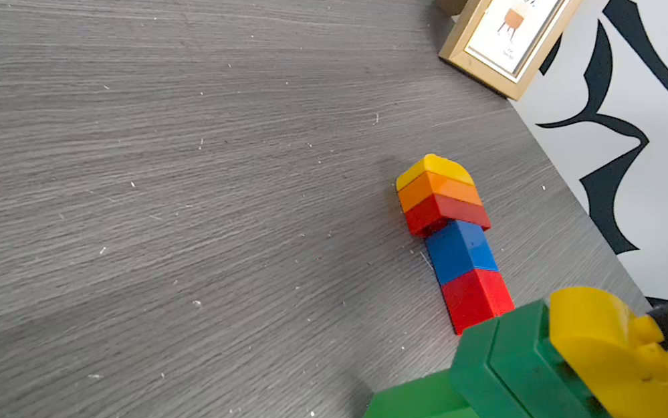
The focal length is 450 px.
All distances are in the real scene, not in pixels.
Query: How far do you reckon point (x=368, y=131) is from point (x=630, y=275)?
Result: about 493 mm
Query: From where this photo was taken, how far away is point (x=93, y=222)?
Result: about 205 mm
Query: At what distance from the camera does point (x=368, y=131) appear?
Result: about 419 mm
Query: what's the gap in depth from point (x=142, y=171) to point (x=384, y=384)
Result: about 40 mm
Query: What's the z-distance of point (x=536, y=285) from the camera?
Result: about 474 mm
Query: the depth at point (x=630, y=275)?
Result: about 704 mm
